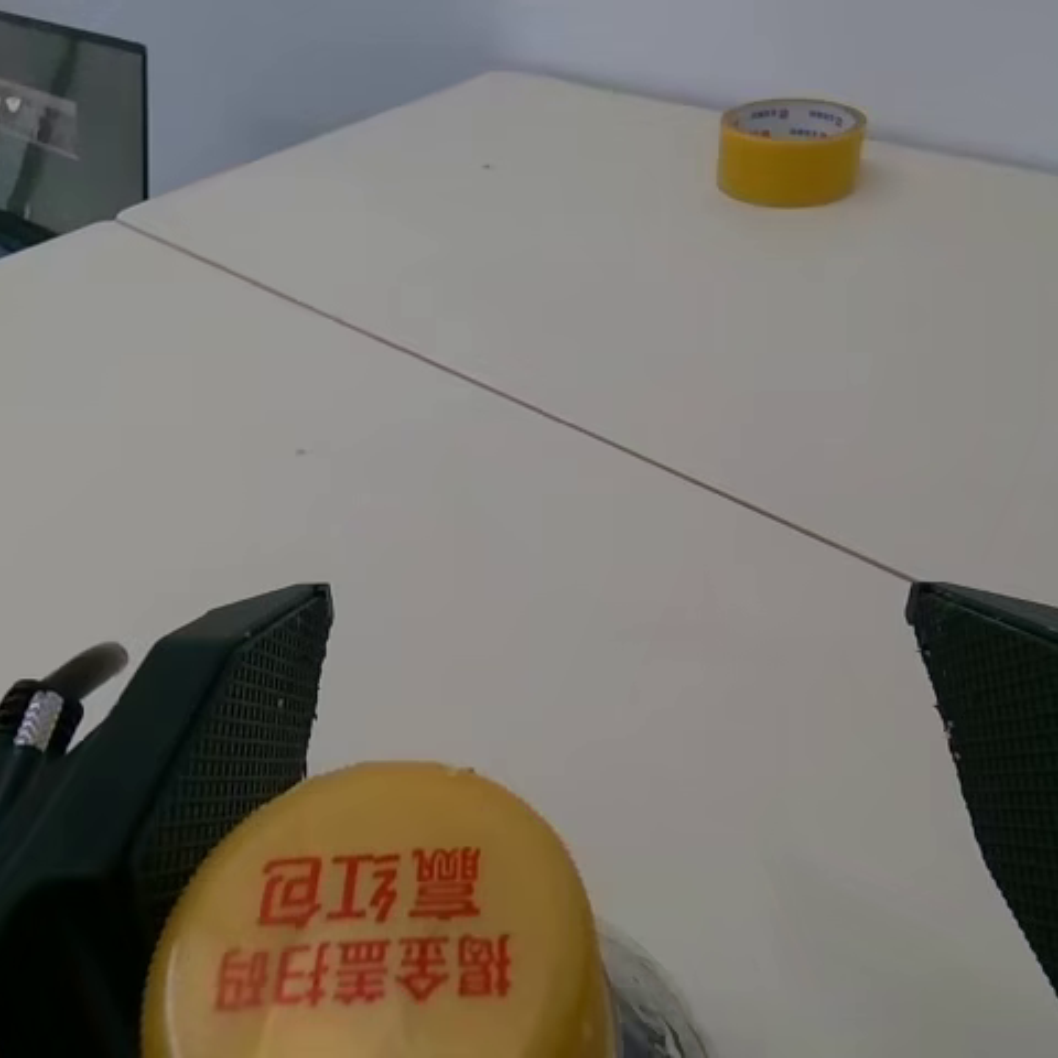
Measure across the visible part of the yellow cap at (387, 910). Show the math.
Actual size ≈ 2.9 cm
Edge pixels: (175, 910), (591, 910)
Size in the image = 591 − 175 = 416 px
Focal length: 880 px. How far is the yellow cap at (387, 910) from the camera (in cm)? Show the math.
Depth = focal length × actual size / size in the image = 880 × 2.9 / 416 = 6.1 cm
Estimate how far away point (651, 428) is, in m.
0.357
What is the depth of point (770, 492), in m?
0.323
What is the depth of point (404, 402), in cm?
38.2
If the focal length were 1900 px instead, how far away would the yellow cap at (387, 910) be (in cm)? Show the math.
Depth = focal length × actual size / size in the image = 1900 × 2.9 / 416 = 13.2 cm
